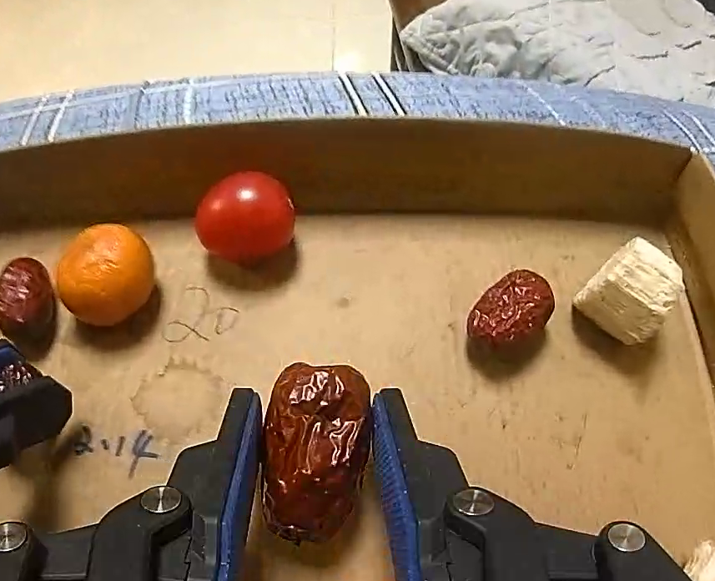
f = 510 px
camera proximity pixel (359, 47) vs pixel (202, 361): pixel (202, 361)
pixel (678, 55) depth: 55 cm
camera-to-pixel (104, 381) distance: 14 cm
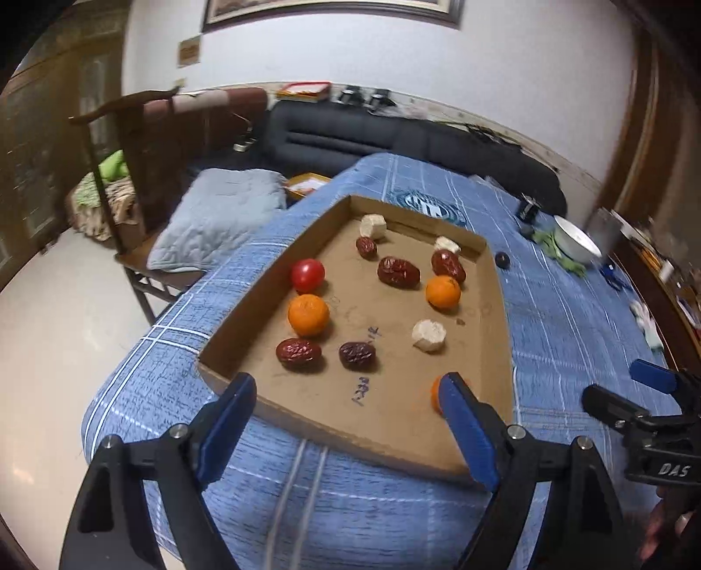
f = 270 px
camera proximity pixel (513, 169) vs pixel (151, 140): pixel (151, 140)
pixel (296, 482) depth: 13 cm
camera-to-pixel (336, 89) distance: 128 cm
